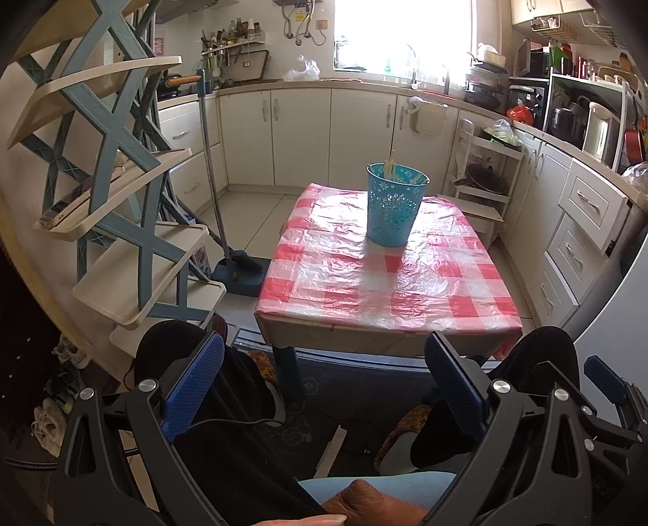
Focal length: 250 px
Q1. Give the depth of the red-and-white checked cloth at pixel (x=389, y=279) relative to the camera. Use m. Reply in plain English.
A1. Approximately 0.467 m.

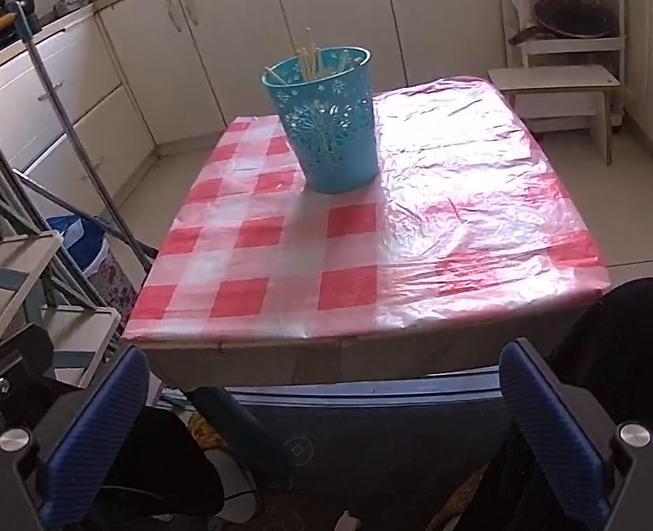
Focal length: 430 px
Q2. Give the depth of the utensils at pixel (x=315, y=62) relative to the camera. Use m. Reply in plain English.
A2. Approximately 0.528 m.

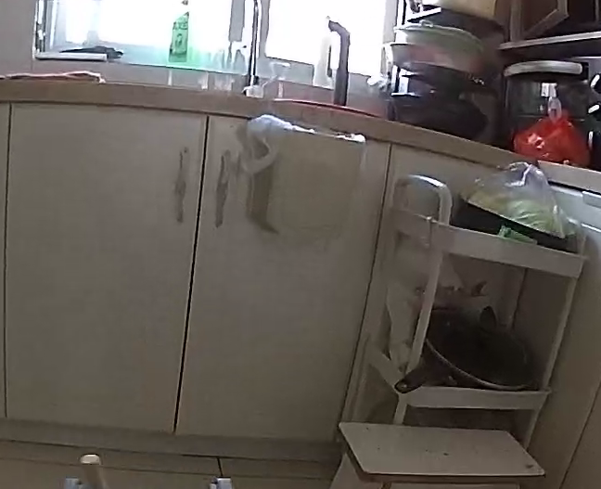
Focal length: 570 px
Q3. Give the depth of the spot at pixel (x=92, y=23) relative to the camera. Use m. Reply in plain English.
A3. Approximately 1.518 m.

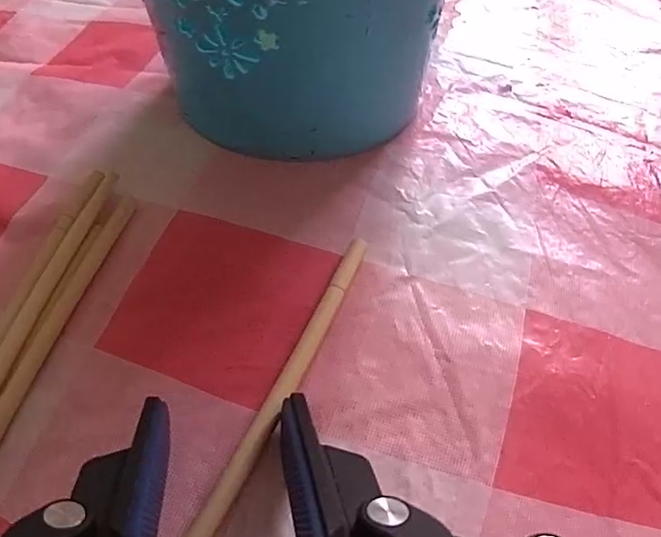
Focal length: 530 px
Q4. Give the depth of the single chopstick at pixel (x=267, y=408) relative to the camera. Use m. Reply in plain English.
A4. Approximately 0.131 m.

